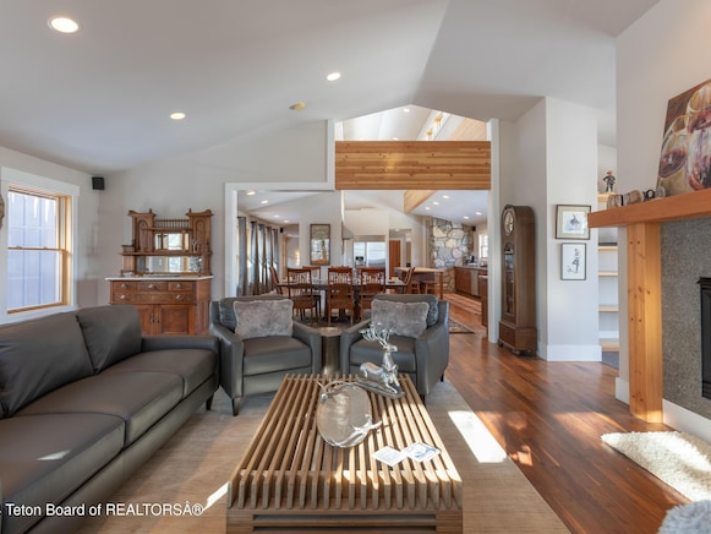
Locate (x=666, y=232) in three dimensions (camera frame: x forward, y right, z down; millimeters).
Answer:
(2781, 2300, -259)

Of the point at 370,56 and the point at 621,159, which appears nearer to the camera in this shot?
the point at 621,159

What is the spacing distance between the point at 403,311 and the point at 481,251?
926cm

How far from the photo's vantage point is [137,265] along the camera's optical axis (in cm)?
539

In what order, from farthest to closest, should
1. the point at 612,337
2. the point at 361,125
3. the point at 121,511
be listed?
the point at 361,125, the point at 612,337, the point at 121,511

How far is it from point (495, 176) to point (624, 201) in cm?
251

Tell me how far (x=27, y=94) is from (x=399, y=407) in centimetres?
385

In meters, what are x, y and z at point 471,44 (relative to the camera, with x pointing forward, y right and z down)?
(3.86, 1.21, -2.31)

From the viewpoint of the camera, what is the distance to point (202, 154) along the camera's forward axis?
542 centimetres

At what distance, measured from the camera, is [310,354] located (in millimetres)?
3080

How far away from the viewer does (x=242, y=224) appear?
30.1ft

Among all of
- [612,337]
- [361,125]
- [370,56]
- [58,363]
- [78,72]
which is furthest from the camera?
[361,125]

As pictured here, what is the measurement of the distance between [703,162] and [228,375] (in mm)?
3510

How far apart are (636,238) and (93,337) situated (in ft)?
13.1

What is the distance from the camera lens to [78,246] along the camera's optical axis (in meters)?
5.01

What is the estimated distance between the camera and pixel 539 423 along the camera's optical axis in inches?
107

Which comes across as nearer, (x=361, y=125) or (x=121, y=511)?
(x=121, y=511)

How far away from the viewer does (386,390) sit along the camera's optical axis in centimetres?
211

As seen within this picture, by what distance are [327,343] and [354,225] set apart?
30.3ft

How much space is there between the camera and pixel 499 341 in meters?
5.01

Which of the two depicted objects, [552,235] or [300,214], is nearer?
[552,235]

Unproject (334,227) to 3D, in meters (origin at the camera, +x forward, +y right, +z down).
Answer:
(9.76, -0.56, -1.06)

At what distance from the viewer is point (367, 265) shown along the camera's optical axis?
12.1 meters
